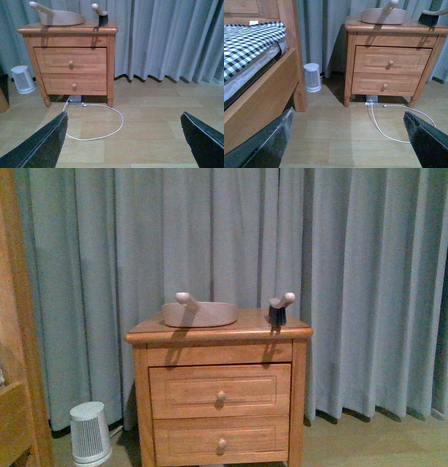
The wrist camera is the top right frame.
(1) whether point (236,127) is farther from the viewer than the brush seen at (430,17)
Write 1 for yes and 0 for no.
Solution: 0
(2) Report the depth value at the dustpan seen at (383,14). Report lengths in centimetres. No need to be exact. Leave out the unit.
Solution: 62
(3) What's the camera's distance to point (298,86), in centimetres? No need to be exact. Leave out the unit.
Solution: 75
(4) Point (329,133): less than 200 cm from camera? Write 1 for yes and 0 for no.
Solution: 1
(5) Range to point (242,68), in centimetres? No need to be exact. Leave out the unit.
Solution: 32
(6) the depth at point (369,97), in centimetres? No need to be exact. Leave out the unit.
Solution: 96
